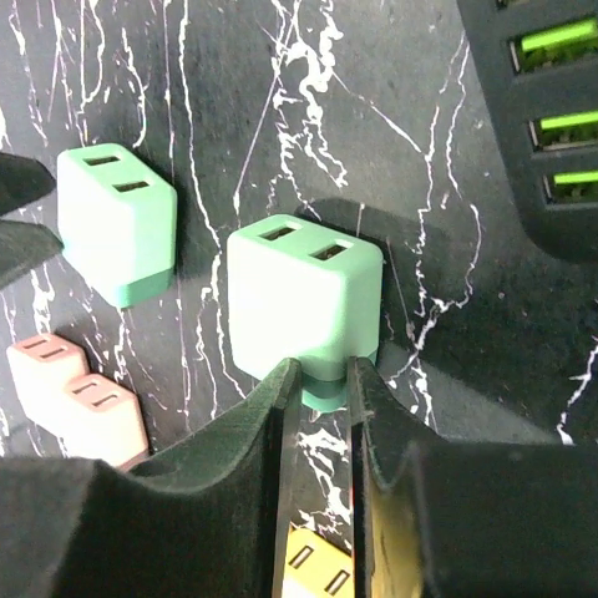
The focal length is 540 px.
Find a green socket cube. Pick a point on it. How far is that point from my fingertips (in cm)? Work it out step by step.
Where the fingertips would meet: pixel (322, 368), depth: about 14.9 cm
Green socket cube: pixel (117, 199), depth: about 17.8 cm
Ahead = object depth - fingertip depth = 17.8 - 14.9 = 2.9 cm
Right of the fingertips: about -6.9 cm
Down from the fingertips: about -5.2 cm
Total distance = sqrt(ahead^2 + right^2 + down^2) = sqrt(2.9^2 + (-6.9)^2 + (-5.2)^2) = 9.1 cm
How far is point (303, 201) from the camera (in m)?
0.163
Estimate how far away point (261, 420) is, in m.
0.097
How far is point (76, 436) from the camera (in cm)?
27.3
